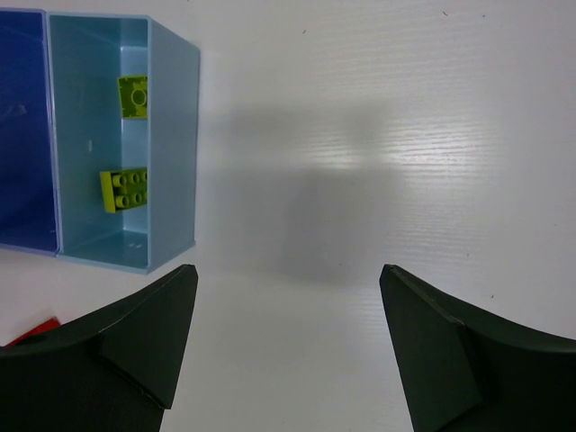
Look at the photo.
1. Tell me the distance from the viewpoint to point 38,111. No need to be exact.
Around 304 mm
2. How far away from the viewer does point 498,365 sit? No need to be exact.
Around 66 mm
3. Going by depth from the camera, is point 114,160 the nearer one relative to point 449,46?
No
4. Work out how far point 384,82 is from the camera's viewpoint. No need to be exact.
Around 260 mm
5. How far from the camera would you say point 229,183 is? No need to be exact.
Around 298 mm
6. Tell me how far into the scene point 218,189 sits, measured from the camera. No need to be exact.
Around 301 mm
